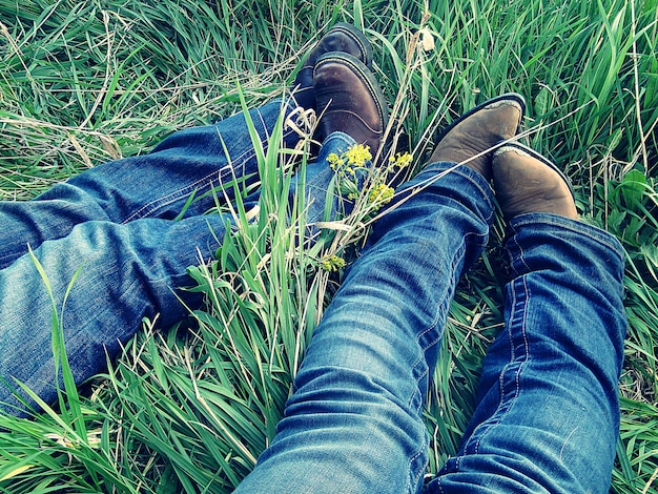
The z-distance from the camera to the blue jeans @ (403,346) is 74.7 centimetres.
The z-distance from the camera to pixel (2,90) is 100.8 centimetres.
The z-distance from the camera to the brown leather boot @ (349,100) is 101.2 centimetres.
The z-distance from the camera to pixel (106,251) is 78.9 centimetres.
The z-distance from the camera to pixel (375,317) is 74.6 centimetres.
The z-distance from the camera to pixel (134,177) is 89.8 centimetres.
